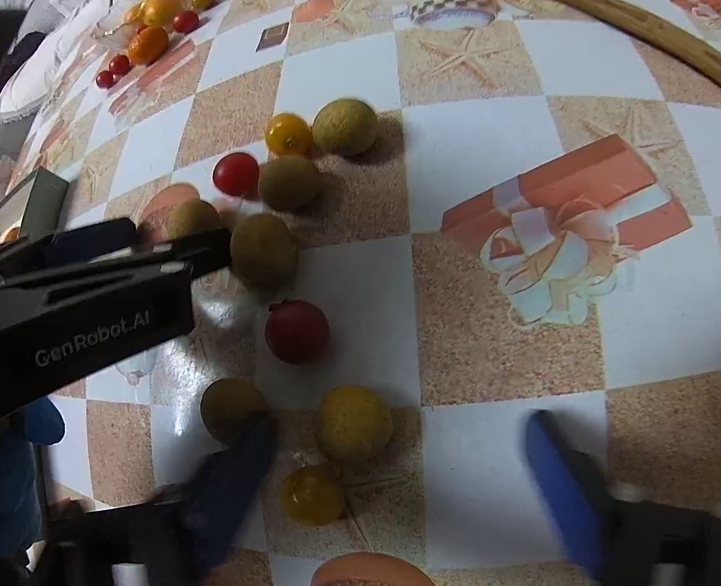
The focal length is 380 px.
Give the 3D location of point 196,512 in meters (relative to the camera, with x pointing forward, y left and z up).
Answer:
(0.067, 0.037, -0.046)

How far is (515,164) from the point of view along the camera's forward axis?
0.449ft

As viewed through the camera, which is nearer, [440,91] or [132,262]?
[132,262]

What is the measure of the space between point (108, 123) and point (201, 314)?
22.1 centimetres

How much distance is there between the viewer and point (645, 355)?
0.348 feet

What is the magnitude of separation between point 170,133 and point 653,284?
0.875 feet

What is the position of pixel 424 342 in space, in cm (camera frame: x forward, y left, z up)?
(13.1, -2.2, -1.7)

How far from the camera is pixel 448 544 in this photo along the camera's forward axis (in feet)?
0.363

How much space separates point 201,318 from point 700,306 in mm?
210

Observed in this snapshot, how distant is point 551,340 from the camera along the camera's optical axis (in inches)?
4.65

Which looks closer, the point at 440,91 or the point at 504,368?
the point at 504,368

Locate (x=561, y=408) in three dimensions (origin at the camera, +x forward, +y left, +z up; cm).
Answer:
(11.2, -6.8, -3.9)

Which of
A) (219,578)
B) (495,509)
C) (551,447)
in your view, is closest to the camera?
(551,447)

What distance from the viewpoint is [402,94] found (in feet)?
0.526

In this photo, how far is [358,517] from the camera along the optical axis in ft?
0.402

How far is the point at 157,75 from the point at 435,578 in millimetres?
361

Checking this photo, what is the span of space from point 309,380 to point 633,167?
0.519 feet

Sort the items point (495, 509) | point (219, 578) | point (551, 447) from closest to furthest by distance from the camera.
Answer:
point (551, 447) < point (495, 509) < point (219, 578)

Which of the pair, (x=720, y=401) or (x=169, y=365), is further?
(x=169, y=365)

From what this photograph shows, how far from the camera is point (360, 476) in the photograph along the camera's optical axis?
0.126 meters

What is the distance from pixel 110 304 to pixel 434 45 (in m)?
0.182

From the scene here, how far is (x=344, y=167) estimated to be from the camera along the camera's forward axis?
15.8 cm

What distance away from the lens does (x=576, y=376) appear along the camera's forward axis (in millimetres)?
113
